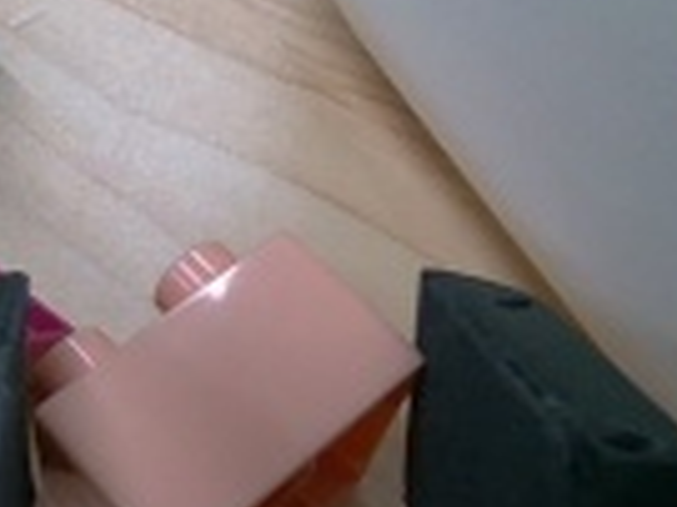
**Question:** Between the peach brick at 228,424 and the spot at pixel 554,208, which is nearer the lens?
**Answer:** The peach brick at 228,424 is closer.

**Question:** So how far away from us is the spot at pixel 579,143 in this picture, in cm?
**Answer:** Approximately 12.0 centimeters.

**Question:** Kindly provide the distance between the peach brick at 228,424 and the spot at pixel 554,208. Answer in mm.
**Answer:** Roughly 56 millimeters in a straight line.

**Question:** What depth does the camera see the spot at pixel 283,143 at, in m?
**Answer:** Depth: 0.153 meters.

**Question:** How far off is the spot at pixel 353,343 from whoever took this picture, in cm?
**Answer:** 9.2 centimeters, roughly.

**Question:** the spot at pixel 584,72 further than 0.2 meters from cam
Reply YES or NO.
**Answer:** NO

